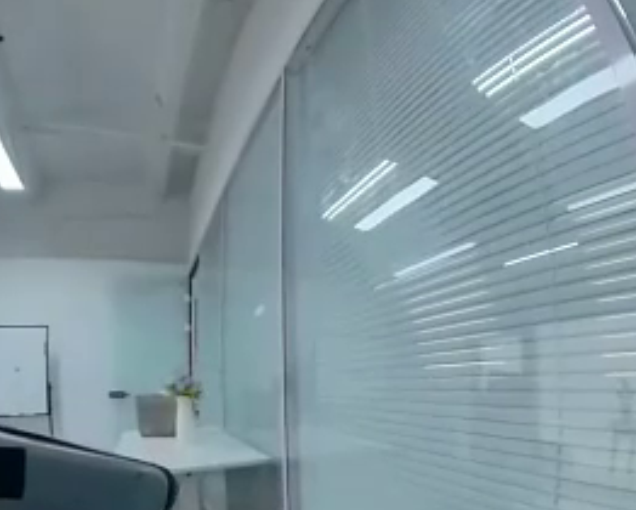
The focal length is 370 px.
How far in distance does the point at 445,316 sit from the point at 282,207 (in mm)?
887

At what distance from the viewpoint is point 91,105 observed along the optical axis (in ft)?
9.653

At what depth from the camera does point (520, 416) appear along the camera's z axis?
41.7 centimetres

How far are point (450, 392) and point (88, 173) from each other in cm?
433.0

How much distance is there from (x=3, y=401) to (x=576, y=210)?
4160 mm

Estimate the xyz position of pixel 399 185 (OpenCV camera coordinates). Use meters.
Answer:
(0.164, -0.145, 0.771)

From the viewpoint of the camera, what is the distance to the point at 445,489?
50.0cm

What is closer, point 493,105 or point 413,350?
point 493,105

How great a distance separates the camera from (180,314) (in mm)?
3831

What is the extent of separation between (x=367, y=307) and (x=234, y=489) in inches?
58.01

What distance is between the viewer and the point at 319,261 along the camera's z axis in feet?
3.475

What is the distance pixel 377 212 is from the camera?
0.831 metres

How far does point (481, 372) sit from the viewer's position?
49.7 cm

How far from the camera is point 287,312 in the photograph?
3.995ft

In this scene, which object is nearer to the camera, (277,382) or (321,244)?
(321,244)

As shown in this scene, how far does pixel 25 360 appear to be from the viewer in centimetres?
288.0

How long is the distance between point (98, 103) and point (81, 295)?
1.839 meters

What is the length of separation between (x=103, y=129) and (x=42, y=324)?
195.5 cm

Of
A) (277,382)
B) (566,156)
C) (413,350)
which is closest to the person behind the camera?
(566,156)

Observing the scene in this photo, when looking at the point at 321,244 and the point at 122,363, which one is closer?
the point at 321,244

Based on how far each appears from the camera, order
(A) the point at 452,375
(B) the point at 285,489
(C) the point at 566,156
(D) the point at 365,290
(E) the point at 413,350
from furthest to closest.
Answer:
(B) the point at 285,489, (D) the point at 365,290, (E) the point at 413,350, (A) the point at 452,375, (C) the point at 566,156

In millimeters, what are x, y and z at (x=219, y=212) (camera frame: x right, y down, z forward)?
(-675, -308, 2600)

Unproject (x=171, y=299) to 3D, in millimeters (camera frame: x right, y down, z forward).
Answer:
(-1583, 426, 3841)
